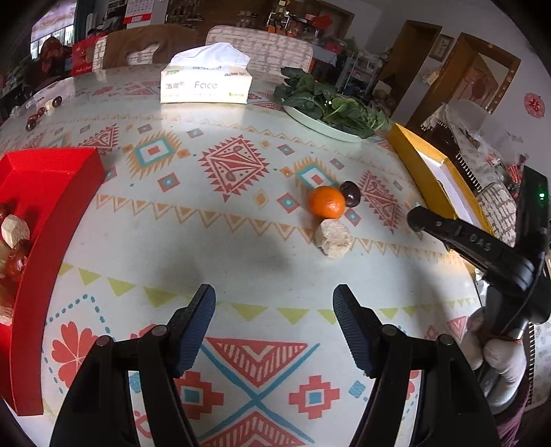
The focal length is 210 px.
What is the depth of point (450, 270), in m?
0.219
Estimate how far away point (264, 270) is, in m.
0.153
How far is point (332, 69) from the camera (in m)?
2.858
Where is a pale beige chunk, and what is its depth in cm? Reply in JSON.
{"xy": [333, 237], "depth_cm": 16.5}
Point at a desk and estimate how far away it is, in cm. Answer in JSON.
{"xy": [240, 248], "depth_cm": 15.8}
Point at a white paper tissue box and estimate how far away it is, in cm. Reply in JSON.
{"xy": [206, 87], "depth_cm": 24.8}
